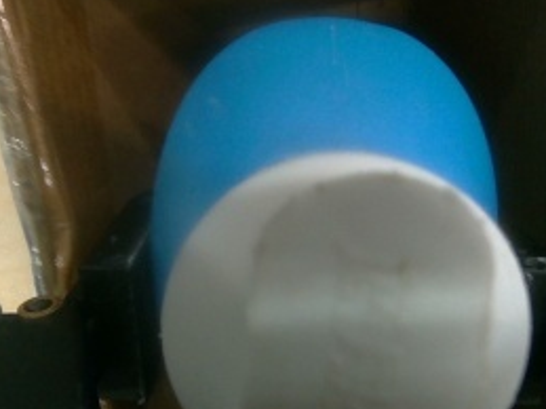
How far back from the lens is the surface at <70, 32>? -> 9 centimetres
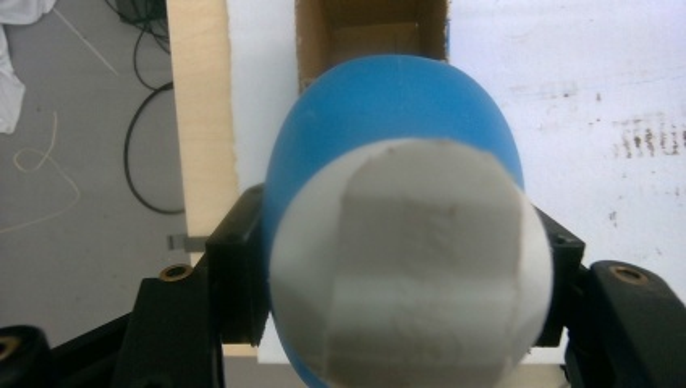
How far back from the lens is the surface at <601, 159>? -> 37 centimetres
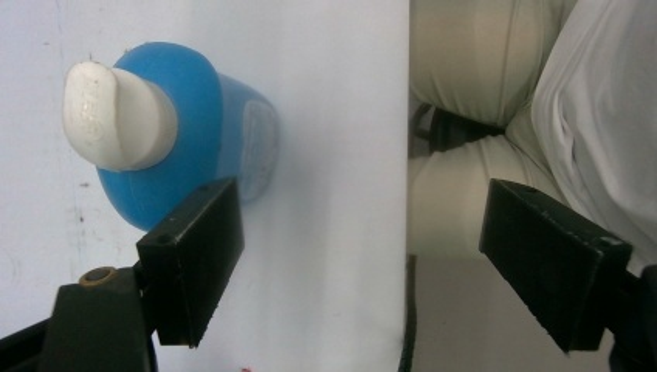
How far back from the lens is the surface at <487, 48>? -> 40 centimetres
